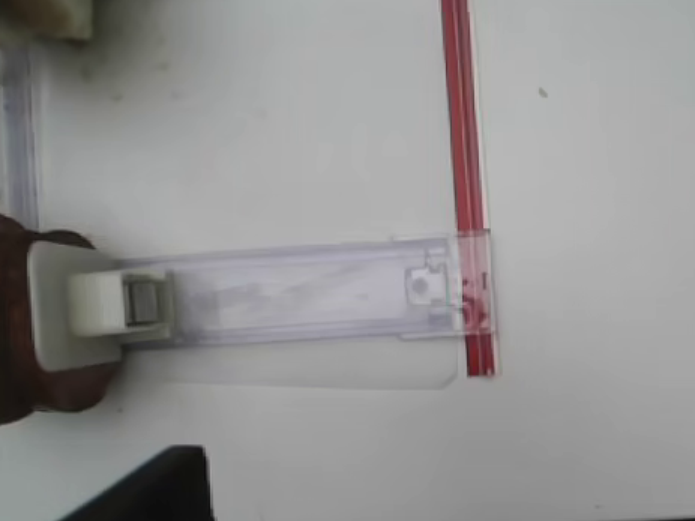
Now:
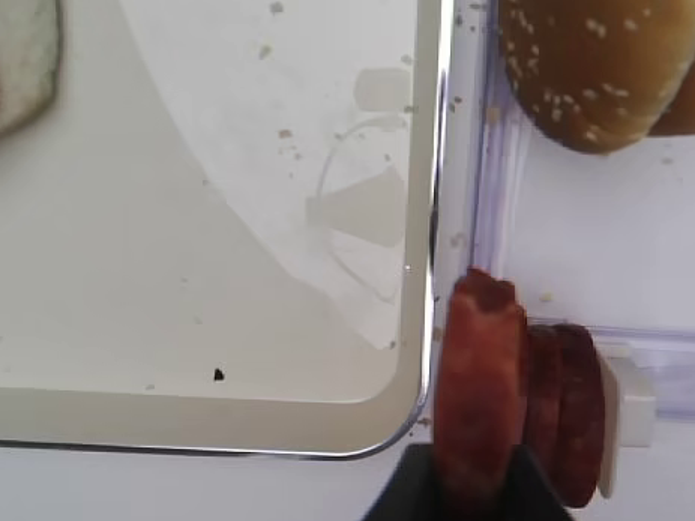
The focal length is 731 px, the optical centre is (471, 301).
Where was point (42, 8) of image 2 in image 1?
out of view
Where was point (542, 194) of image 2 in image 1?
[67, 138]
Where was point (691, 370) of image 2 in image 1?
[246, 290]
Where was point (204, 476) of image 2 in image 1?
out of view
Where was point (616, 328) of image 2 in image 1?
[161, 257]
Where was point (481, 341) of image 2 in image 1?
out of view
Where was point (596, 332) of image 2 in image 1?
[143, 264]
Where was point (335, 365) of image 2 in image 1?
out of view
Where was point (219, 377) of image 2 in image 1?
out of view
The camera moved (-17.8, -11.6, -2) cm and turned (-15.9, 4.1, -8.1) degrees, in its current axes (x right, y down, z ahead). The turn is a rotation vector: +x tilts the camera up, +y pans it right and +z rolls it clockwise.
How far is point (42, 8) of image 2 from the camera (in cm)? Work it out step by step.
Match in image 1: out of view, so can't triangulate
Depth by eye ≈ 22.0 cm
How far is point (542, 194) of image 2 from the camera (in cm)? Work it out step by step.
Match in image 1: (67, 138)
Lens distortion: small
With the camera's turn undone = (67, 138) rotated by (15.9, -4.1, 8.1) degrees = (-14, -182)
Parallax in x = -14 - 542 = -556 px
Pixels from centre = -14 - 471 = -485 px
Depth = (focal length * move right - pixels from centre * move ahead) / parallax = (731 * (-17.8) - (-485) * (-2)) / (-556) = (-13011.8 - 970) / (-556) = -13981.8 / (-556) = 25.1 cm
